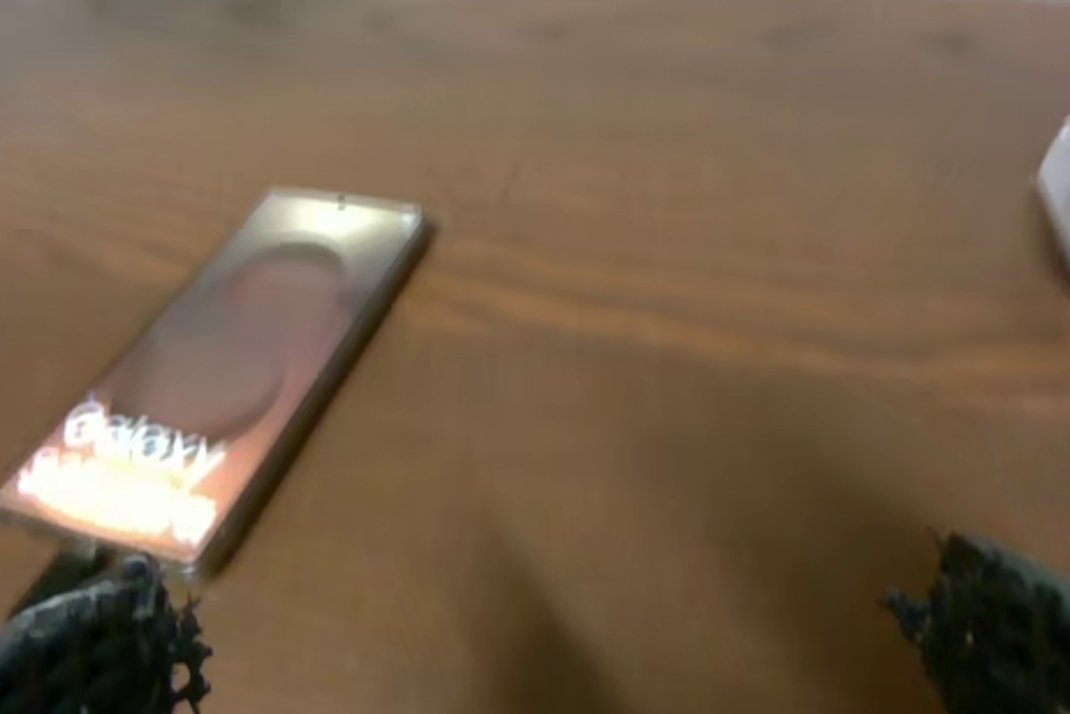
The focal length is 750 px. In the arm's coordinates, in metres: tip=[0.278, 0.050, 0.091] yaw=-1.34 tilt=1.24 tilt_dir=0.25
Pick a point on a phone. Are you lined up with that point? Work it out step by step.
Phone: pixel (151, 476)
Spot straight below the gripper: below the image
Gap right in the image ≈ -0.116 m
Gap up in the image ≈ 0.088 m
Image right, in the arm's axes = (cos(yaw), sin(yaw)) = (cos(-1.34), sin(-1.34)) = (0.229, -0.973)
Image up, in the arm's axes = (-sin(yaw), cos(yaw)) = (0.973, 0.229)
Move = gap right · image right + gap up · image up = -0.116 · (0.229, -0.973) + 0.088 · (0.973, 0.229) = (0.059, 0.133) m
New position = tip + move = (0.278, 0.050) + (0.059, 0.133) = (0.337, 0.183) m
Distance to move = √(0.059² + 0.133²) = 0.145 m
Lined up (within 0.02 m)? 0.145 ≥ 0.02, so no
